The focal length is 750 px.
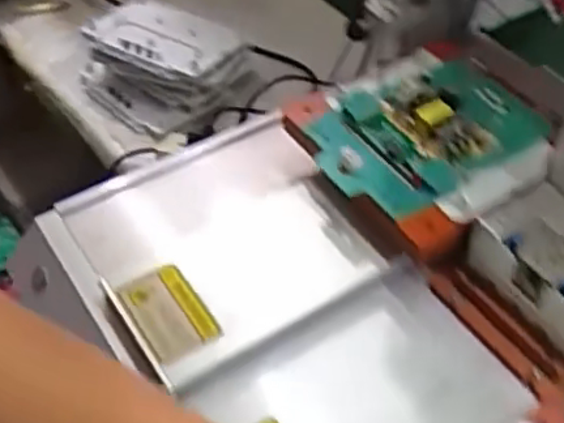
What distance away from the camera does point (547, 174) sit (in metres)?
0.59

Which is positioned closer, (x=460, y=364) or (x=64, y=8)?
(x=460, y=364)

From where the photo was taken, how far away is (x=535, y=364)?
1.848 ft

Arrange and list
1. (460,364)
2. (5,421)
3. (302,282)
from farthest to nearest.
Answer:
(302,282)
(460,364)
(5,421)

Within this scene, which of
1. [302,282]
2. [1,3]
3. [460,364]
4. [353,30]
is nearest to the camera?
[460,364]

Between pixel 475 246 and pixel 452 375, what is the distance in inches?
4.12

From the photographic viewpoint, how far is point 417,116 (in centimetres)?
64.7

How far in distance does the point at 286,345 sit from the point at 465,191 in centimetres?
19.2

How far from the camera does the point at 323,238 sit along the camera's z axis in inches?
25.60

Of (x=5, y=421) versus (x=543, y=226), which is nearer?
(x=5, y=421)

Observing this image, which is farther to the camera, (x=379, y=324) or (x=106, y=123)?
(x=106, y=123)

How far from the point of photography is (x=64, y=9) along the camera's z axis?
4.027 ft

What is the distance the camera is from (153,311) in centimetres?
59.5

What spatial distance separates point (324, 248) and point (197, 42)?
0.45m

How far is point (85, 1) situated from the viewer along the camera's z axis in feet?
3.93

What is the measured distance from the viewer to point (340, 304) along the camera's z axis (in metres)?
0.61

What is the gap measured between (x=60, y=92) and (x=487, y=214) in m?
0.67

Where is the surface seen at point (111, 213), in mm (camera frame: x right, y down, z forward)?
(-168, 2, 753)

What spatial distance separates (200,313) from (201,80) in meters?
0.46

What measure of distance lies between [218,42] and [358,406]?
56.2 cm

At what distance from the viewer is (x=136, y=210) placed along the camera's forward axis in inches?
30.18

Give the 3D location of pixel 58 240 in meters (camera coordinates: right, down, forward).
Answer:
(-0.196, 0.026, 0.669)

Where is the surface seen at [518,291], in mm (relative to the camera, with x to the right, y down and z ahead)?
(181, 61, 563)
